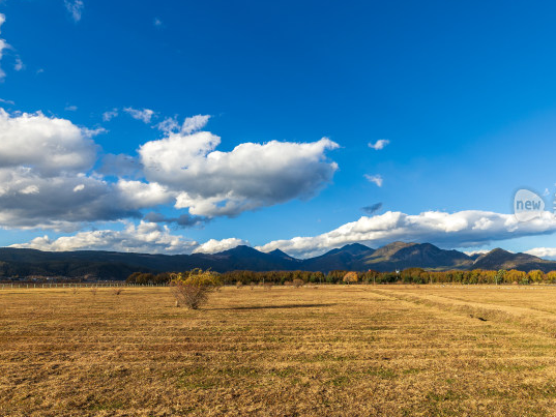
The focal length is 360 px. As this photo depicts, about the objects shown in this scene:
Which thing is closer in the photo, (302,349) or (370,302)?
(302,349)

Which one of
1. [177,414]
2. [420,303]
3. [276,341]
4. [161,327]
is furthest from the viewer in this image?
[420,303]

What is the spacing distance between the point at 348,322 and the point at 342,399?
713 inches

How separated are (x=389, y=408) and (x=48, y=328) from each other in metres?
24.9

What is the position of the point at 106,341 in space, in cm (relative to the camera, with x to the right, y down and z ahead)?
(-896, 721, 2099)

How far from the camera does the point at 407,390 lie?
11212 millimetres

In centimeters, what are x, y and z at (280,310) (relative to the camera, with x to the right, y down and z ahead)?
(50, 1094, 3862)

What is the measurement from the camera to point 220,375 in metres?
13.8

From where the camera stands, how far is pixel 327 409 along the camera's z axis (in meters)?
9.94

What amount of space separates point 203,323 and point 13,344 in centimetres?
1119

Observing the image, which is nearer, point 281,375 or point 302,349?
point 281,375

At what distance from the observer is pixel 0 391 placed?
12.5m

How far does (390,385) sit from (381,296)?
5952 centimetres

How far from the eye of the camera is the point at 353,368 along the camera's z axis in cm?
1406

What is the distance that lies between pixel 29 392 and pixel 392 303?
142 feet

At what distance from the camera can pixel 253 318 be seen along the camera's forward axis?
31.8 metres

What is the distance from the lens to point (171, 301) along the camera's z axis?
5602 cm

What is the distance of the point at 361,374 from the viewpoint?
524 inches

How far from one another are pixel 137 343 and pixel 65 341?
3.99 m

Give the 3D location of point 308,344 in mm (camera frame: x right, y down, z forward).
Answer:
(1725, 7293, 19306)

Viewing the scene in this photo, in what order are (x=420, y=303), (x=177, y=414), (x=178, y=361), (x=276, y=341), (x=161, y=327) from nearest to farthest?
(x=177, y=414)
(x=178, y=361)
(x=276, y=341)
(x=161, y=327)
(x=420, y=303)

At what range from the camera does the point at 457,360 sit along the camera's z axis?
1482 cm

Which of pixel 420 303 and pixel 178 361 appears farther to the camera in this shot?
pixel 420 303
